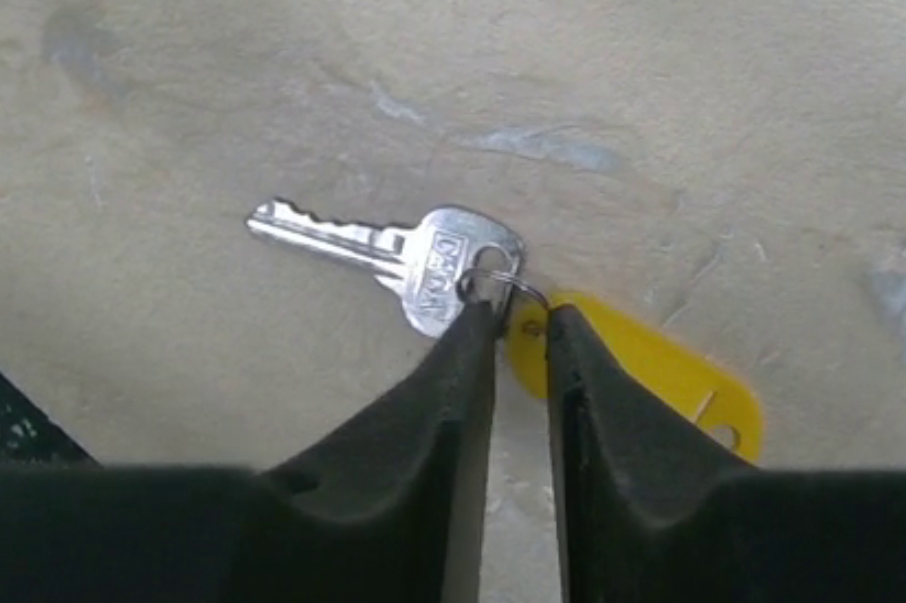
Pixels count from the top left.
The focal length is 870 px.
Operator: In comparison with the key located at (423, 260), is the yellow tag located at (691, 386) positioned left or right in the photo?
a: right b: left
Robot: a
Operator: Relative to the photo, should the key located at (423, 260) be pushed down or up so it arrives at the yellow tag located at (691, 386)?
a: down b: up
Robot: a
